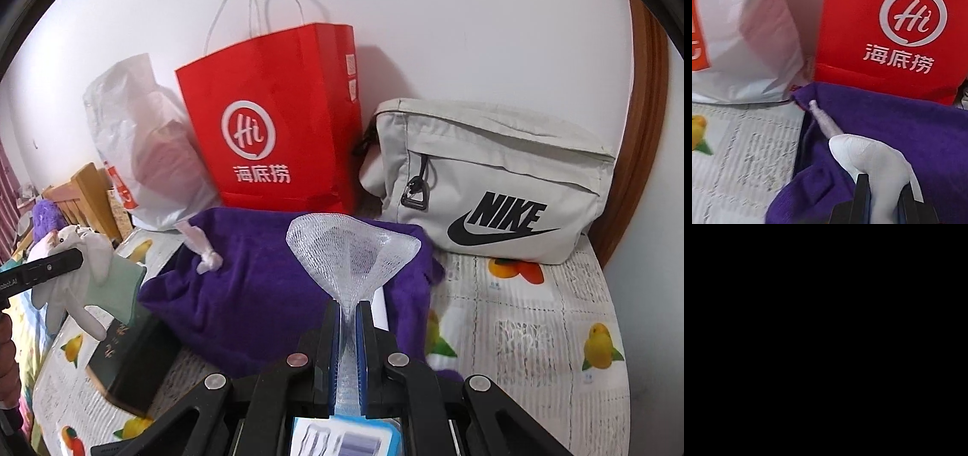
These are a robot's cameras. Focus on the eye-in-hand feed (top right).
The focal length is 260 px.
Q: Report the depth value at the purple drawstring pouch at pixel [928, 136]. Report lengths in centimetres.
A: 36.1 cm
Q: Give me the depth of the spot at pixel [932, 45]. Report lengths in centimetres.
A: 31.6 cm
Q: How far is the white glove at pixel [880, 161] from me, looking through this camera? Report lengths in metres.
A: 0.119 m
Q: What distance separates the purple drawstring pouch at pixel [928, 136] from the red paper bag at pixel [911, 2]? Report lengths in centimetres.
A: 19.6 cm
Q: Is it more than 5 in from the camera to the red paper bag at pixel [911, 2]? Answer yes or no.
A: yes
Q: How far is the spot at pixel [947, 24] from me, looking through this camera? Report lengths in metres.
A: 0.291 m
